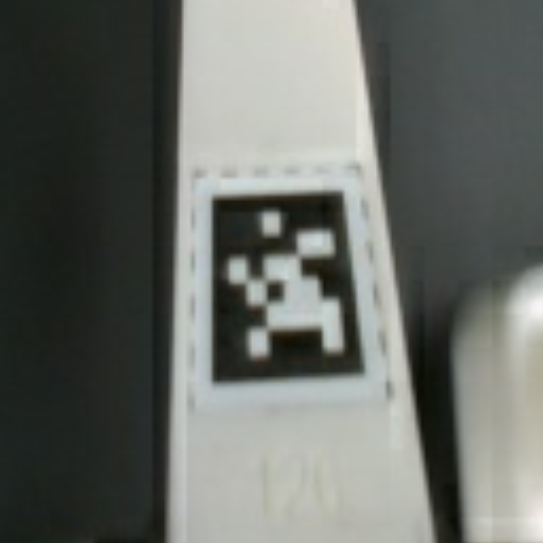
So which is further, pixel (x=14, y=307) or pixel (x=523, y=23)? Pixel (x=523, y=23)
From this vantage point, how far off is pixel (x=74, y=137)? Approximately 20.0 centimetres
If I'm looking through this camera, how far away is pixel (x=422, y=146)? Approximately 22.8 centimetres
